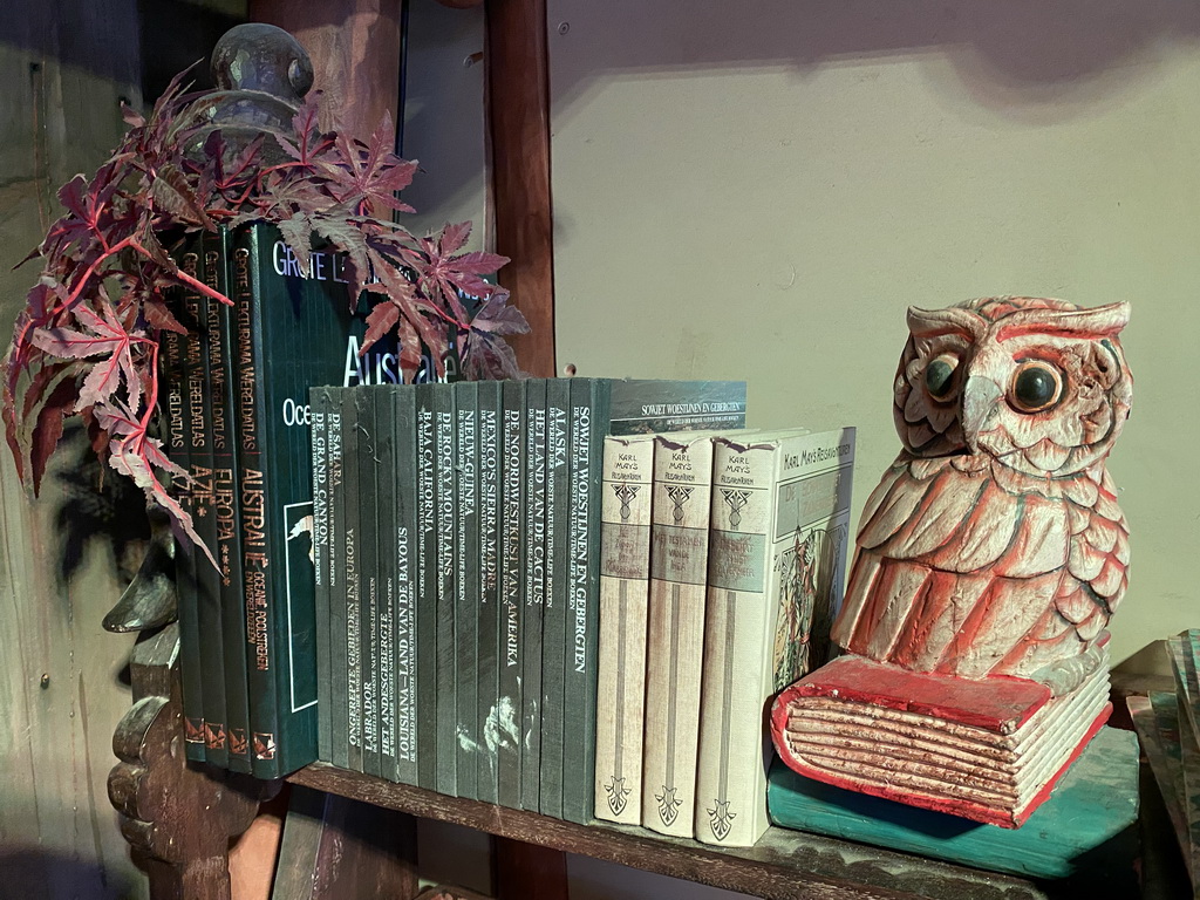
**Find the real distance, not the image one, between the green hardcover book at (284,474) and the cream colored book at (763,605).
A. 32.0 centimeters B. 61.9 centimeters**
A

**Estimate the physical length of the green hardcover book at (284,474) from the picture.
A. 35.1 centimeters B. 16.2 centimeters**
A

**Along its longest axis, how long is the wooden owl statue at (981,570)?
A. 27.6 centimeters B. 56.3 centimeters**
A

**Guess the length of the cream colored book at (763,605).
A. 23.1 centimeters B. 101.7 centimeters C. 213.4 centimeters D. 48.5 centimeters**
A

